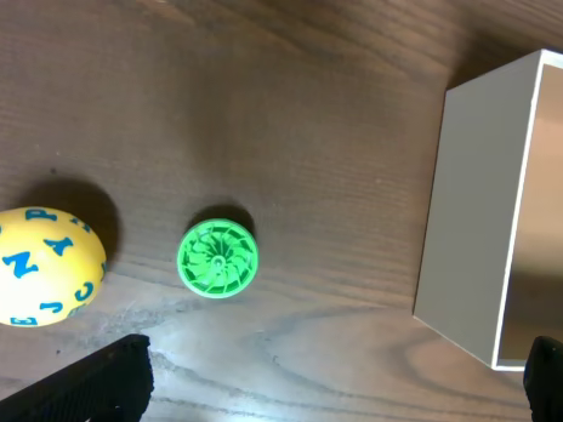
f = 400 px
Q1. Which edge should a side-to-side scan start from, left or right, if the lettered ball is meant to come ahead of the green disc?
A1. left

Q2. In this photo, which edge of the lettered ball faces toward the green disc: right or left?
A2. right

